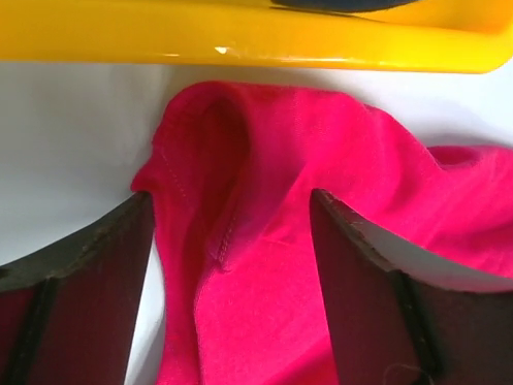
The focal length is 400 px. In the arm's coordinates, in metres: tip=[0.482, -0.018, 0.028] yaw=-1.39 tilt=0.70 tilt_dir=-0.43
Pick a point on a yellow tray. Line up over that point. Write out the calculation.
Yellow tray: at (108, 30)
Where the gripper would land: (226, 197)
Gap right in the picture ≈ -0.041 m
Gap up in the picture ≈ 0.061 m
Picture right, in the arm's axes = (cos(yaw), sin(yaw)) = (cos(-1.39), sin(-1.39)) = (0.180, -0.984)
Picture up, in the arm's axes = (-sin(yaw), cos(yaw)) = (0.984, 0.180)
Move = gap right × picture right + gap up × picture up = -0.041 × (0.180, -0.984) + 0.061 × (0.984, 0.180) = (0.053, 0.051) m
Goal = tip + move = (0.482, -0.018) + (0.053, 0.051) = (0.535, 0.033) m
Distance to move = √(0.053² + 0.051²) = 0.074 m
Lined up already (within 0.02 m)? 0.074 ≥ 0.02, so no
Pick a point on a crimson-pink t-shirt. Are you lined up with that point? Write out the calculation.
Crimson-pink t-shirt: at (365, 170)
Where the gripper would land: (226, 197)
Gap right in the picture ≈ 0.062 m
Gap up in the picture ≈ 0.002 m
Picture right, in the arm's axes = (cos(yaw), sin(yaw)) = (cos(-1.39), sin(-1.39)) = (0.180, -0.984)
Picture up, in the arm's axes = (-sin(yaw), cos(yaw)) = (0.984, 0.180)
Move = gap right × picture right + gap up × picture up = 0.062 × (0.180, -0.984) + 0.002 × (0.984, 0.180) = (0.013, -0.061) m
Goal = tip + move = (0.482, -0.018) + (0.013, -0.061) = (0.495, -0.079) m
Distance to move = √(0.013² + (-0.061)²) = 0.062 m
Lined up (within 0.02 m)? 0.062 ≥ 0.02, so no
